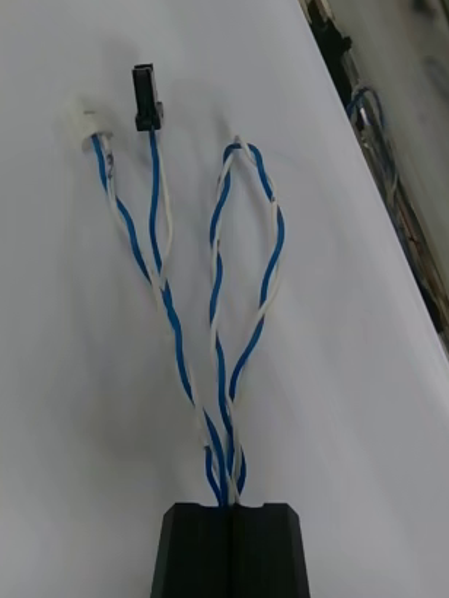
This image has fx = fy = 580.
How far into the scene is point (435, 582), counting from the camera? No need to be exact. 135 mm
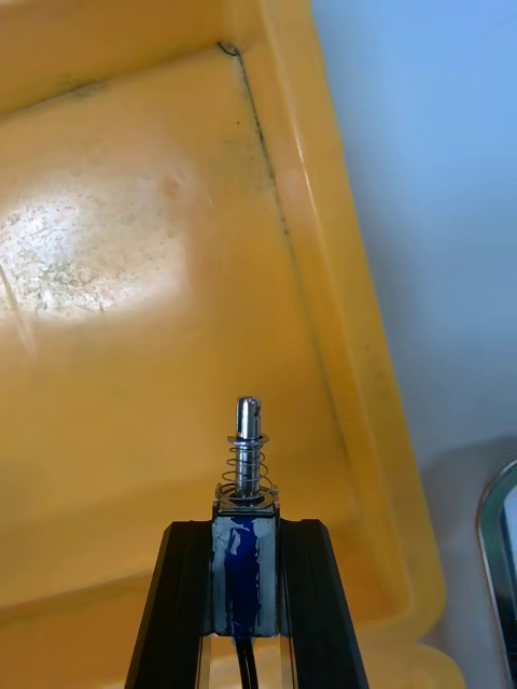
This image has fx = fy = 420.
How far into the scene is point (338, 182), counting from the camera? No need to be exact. 152 mm
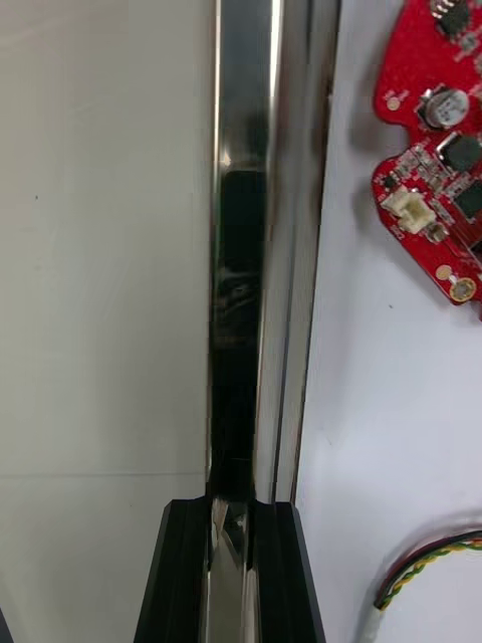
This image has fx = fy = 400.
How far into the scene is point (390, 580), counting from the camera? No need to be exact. 129 mm
